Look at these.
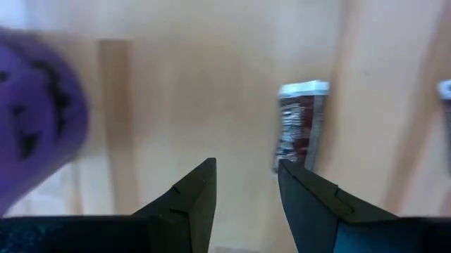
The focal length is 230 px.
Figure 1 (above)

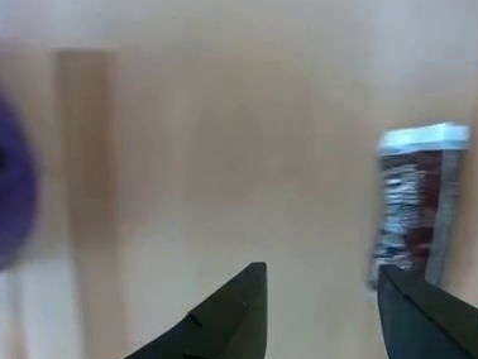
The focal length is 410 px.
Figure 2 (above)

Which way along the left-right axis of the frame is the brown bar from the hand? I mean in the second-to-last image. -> right
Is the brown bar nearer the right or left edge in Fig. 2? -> right
